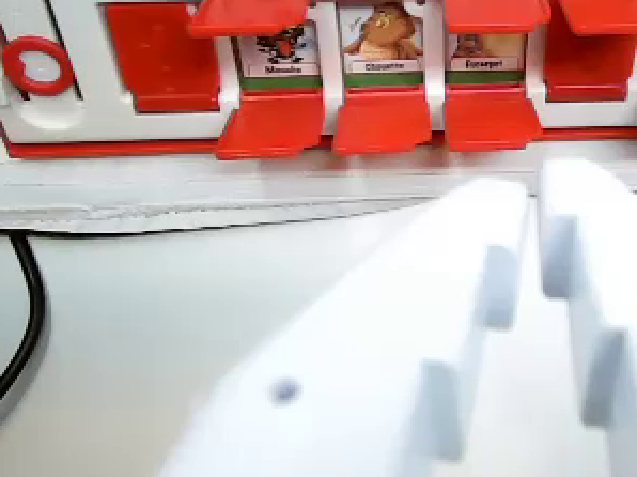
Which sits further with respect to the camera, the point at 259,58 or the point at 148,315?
the point at 148,315

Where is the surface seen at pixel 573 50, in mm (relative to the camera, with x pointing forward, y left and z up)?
(209, -76, 56)

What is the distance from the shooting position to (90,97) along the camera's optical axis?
236 mm

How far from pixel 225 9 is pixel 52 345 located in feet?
0.44

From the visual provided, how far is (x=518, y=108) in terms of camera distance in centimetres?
21.9

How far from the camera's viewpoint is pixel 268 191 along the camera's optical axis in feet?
0.83

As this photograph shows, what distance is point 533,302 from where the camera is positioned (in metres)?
0.26

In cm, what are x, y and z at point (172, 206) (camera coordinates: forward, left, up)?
(25.8, 4.7, 1.1)

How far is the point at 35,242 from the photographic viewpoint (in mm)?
273

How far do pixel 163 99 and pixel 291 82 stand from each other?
0.126 ft

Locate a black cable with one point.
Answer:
(35, 311)

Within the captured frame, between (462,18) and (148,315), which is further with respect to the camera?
(148,315)

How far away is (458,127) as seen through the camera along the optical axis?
218 mm

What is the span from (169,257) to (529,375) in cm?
12.7

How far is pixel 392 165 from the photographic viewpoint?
0.24 metres

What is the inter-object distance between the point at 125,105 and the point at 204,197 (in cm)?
3.9

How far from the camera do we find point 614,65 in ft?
0.69

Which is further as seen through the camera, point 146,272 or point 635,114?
point 146,272
